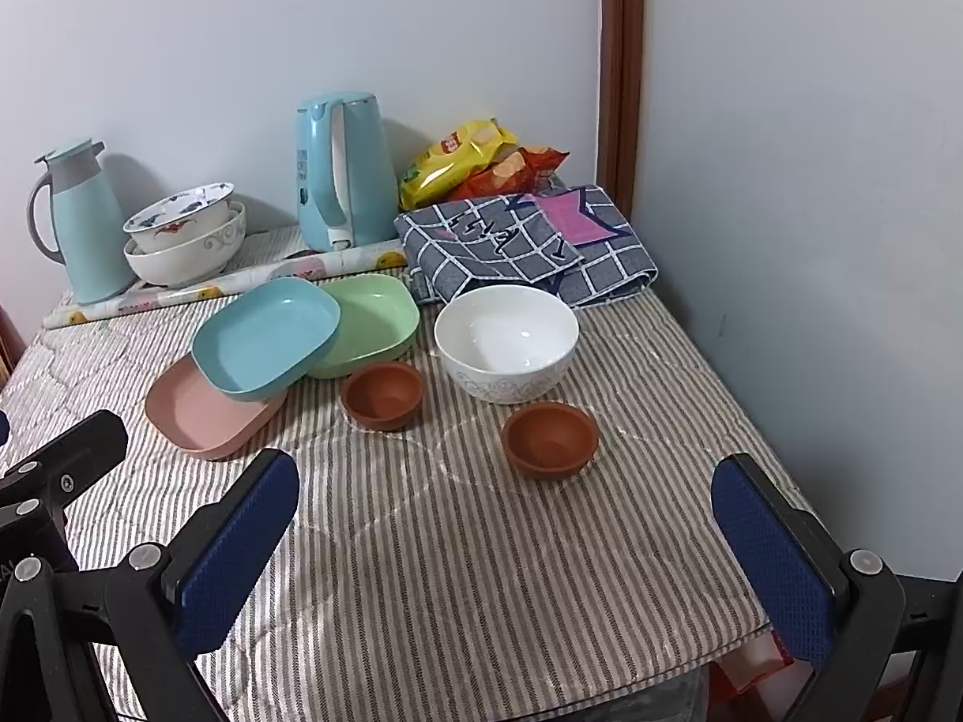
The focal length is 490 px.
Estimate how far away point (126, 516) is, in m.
0.298
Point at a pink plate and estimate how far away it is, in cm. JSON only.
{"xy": [186, 409], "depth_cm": 40.0}
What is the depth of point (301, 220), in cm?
61.9
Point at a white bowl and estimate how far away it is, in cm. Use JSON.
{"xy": [506, 341], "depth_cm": 45.4}
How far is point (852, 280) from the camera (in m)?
0.380
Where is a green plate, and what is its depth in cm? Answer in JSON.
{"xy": [379, 320], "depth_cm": 51.8}
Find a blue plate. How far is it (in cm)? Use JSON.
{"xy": [252, 348], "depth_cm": 42.9}
